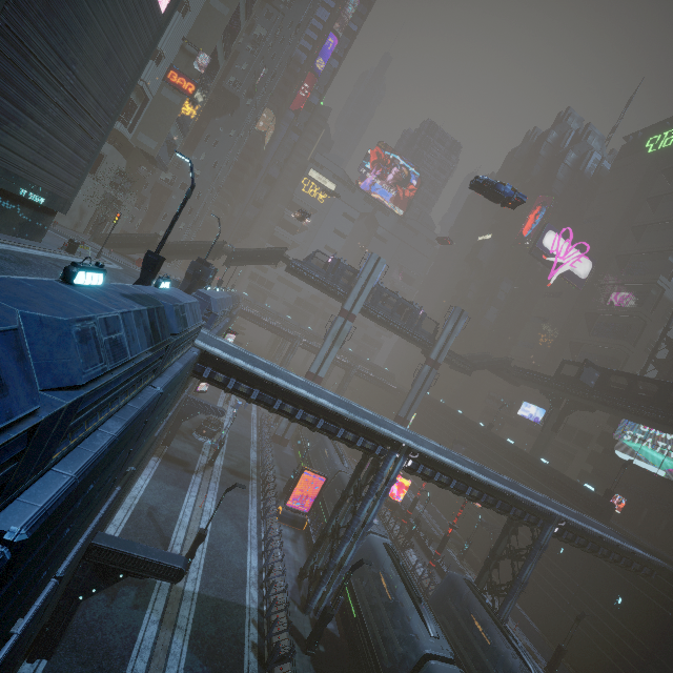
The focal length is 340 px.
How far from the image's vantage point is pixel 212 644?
52.5 ft

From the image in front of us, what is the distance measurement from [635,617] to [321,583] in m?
27.5

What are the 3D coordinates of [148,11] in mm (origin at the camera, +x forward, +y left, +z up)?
(18516, 10328, 17908)

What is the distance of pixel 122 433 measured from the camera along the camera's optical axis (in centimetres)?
677

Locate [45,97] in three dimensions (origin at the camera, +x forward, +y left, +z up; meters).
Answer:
(15.20, 13.13, 10.80)

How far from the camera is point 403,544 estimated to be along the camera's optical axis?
3331 cm

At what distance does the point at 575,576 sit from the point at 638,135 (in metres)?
86.3

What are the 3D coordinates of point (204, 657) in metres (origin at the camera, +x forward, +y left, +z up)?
(15.25, 5.98, -14.56)

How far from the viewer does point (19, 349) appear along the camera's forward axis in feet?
11.8

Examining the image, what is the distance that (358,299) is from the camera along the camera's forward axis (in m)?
42.7

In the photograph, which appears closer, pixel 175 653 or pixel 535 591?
pixel 175 653

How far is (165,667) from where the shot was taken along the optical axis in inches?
558

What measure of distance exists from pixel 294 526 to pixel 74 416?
27.3 metres

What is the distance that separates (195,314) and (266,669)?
17.1 meters

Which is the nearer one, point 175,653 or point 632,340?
point 175,653

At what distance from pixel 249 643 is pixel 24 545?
18.4 meters

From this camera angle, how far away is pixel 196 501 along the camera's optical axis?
2494 centimetres

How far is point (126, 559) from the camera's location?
12.5 meters

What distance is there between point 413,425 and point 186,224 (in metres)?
55.6

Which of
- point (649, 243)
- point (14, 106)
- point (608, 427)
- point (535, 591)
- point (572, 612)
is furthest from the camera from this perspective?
point (649, 243)

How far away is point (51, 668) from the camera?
1232cm

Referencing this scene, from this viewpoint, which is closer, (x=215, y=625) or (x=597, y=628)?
(x=215, y=625)

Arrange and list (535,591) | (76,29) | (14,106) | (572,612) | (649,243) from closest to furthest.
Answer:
1. (14,106)
2. (76,29)
3. (572,612)
4. (535,591)
5. (649,243)
